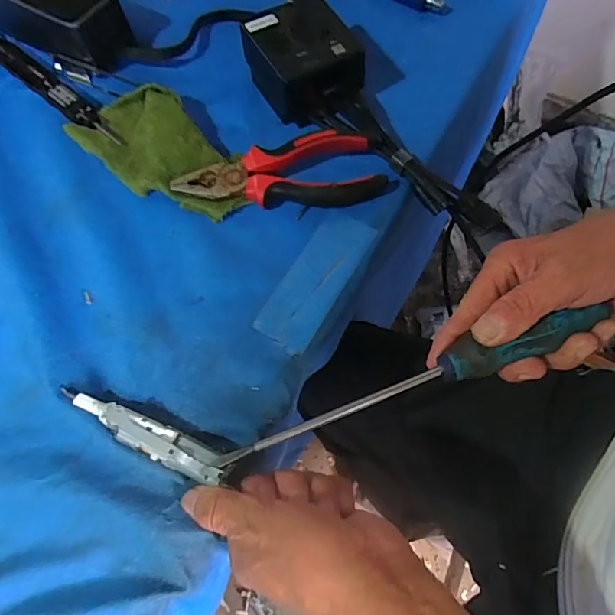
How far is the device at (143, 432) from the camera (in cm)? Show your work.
Edge pixels: (63, 390), (225, 476)
Real size across the line of sight: about 10.9 cm
Size in pixels = sqrt((225 - 63)^2 + (476 - 390)^2) = 183 px
Focal length: about 470 px
Distance = focal length * real size / size in pixels = 470 * 10.9 / 183 = 28.0 cm
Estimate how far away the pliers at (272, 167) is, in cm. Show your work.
Edge pixels: (169, 185), (393, 180)
Real size across the line of sight: about 16.9 cm
Size in pixels = sqrt((393 - 169)^2 + (185 - 180)^2) = 224 px
Distance = focal length * real size / size in pixels = 470 * 16.9 / 224 = 35.5 cm
